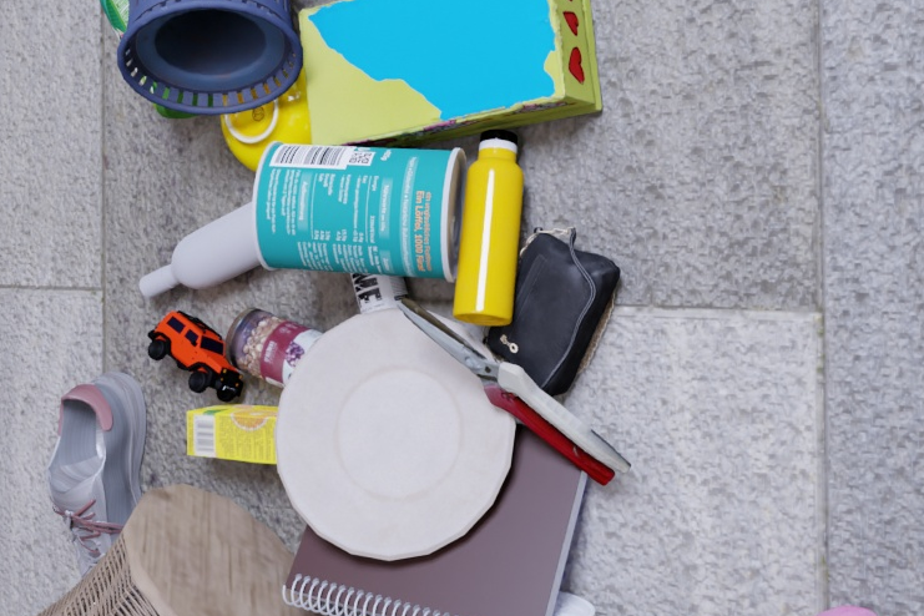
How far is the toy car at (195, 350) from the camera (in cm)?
102.1
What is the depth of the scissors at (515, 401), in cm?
82.4
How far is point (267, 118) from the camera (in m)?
0.936
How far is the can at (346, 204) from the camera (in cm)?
86.5
